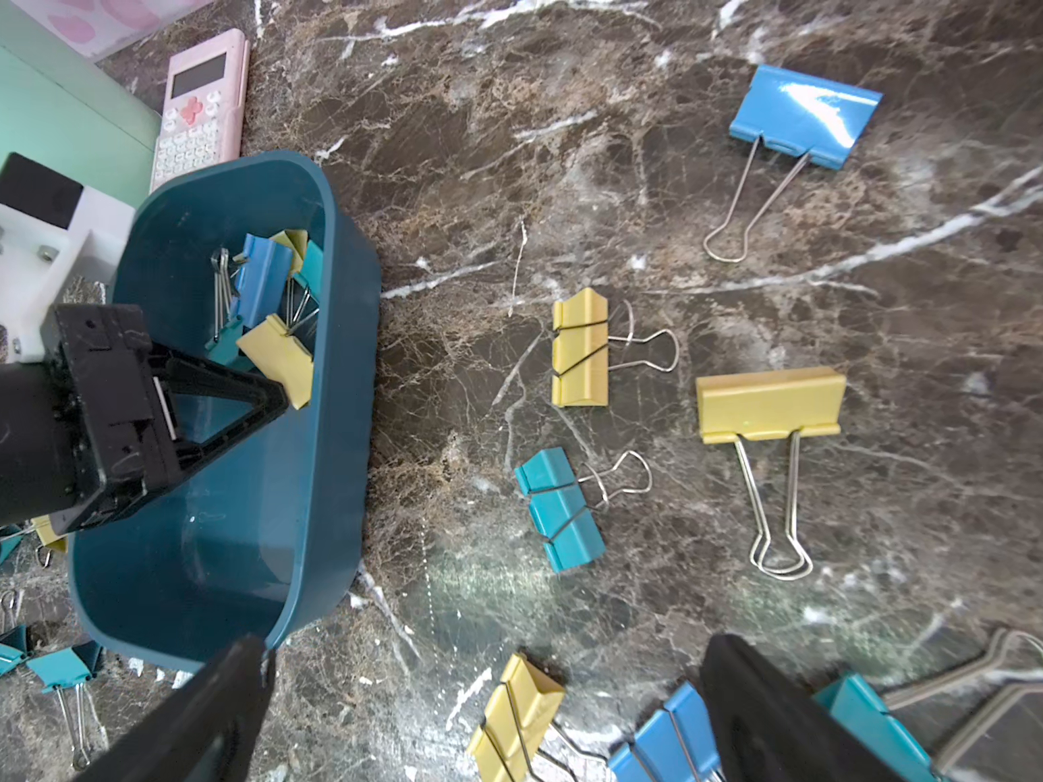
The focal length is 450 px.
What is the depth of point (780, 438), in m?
0.194
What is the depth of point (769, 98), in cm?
20.7
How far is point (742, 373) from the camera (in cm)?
20.8
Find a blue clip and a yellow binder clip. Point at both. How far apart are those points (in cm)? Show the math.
Blue clip: at (670, 757), depth ≈ 18.5 cm
Yellow binder clip: at (760, 406), depth ≈ 18.8 cm
Offset across the image ≈ 13.9 cm
Depth offset = 18.8 − 18.5 = 0.3 cm
Straight-line distance = √(offset across the image² + depth offset²) = √(13.9² + 0.3²) = 13.9 cm
